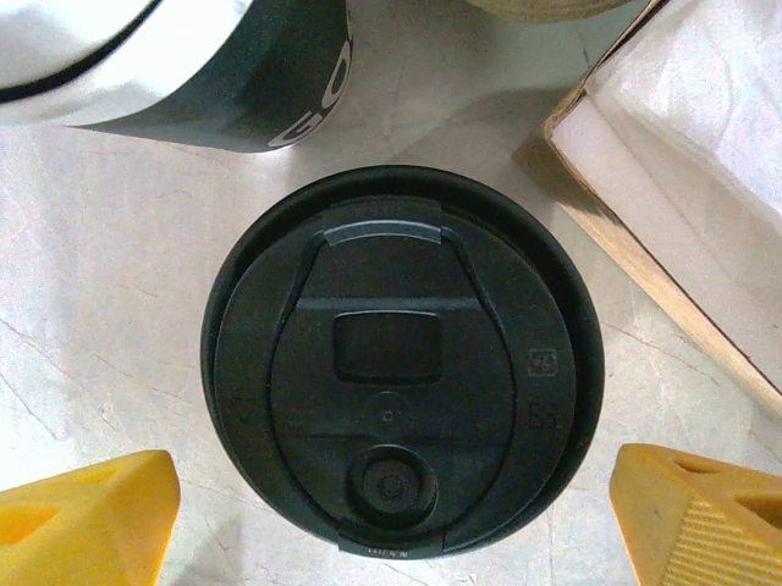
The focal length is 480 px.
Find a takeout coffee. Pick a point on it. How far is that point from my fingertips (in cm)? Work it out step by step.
Where the fingertips would meet: at (393, 475), depth ≈ 9.3 cm
Takeout coffee: at (403, 366), depth ≈ 9.3 cm
Forward = object depth − fingertip depth = 9.3 − 9.3 = 0.0 cm
Right of the fingertips ≈ 0.2 cm
Down from the fingertips ≈ -2.1 cm
Straight-line distance = √(forward² + right² + down²) = √(0.0² + 0.2² + (-2.1)²) = 2.1 cm
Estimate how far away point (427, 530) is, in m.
0.096
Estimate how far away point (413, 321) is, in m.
0.090
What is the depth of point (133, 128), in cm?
8.7
